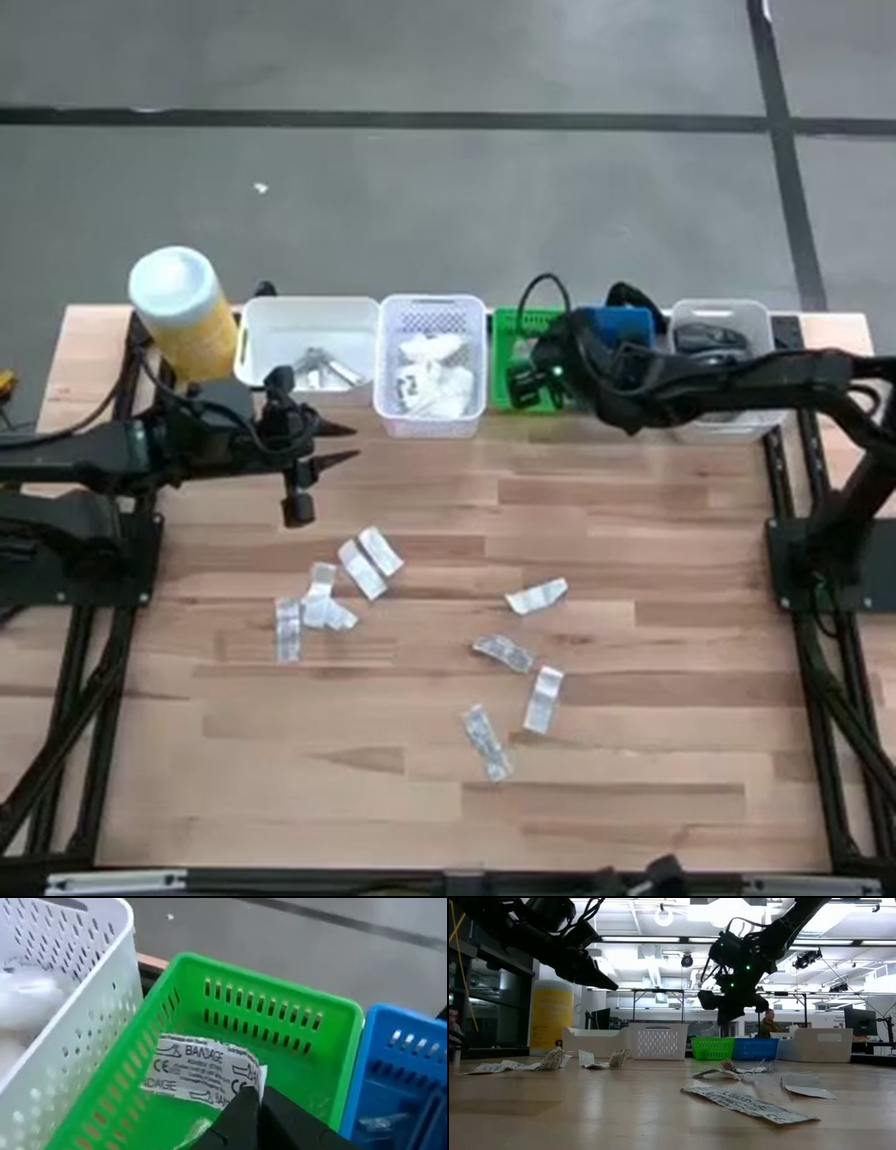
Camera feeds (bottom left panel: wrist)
Q1. the camera and the blue basket at pixel (438,1093) more than 40 cm apart? (Y/N)
A1. N

Q2. the camera and the surface at (414,1118) more than 37 cm apart? (Y/N)
A2. N

Q3. the camera and the surface at (8,1022) more than 40 cm apart? (Y/N)
A3. N

